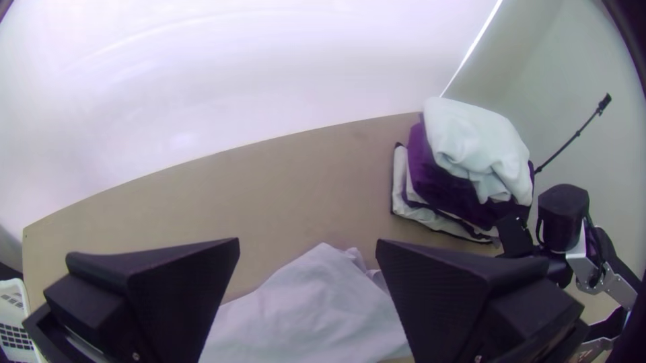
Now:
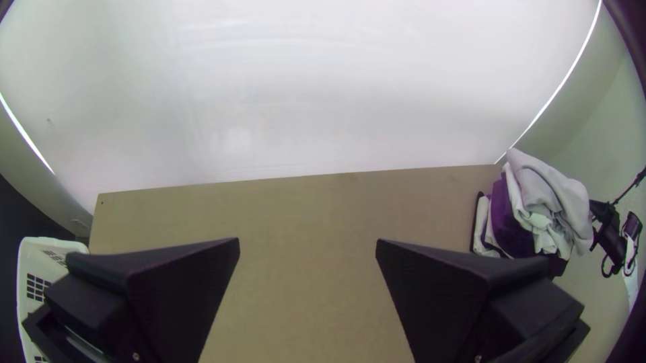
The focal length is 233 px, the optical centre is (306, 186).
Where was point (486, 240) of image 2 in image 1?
[409, 197]
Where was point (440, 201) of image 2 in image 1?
[341, 162]
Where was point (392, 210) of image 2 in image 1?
[275, 182]
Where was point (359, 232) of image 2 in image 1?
[234, 215]
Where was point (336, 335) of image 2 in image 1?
[225, 338]
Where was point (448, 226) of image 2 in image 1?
[355, 190]
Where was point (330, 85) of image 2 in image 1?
[181, 63]
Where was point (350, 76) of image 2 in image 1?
[199, 47]
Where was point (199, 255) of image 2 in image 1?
on the gripper
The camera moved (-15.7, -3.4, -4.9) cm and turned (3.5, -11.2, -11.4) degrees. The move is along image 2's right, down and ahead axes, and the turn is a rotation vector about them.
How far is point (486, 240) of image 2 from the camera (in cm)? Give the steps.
Same point in image 1: (409, 197)
Lens distortion: too large to triangulate
Depth by eye ≈ 40.2 cm
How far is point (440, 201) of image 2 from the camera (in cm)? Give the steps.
Same point in image 1: (341, 162)
Lens distortion: too large to triangulate
Depth by eye ≈ 49.4 cm
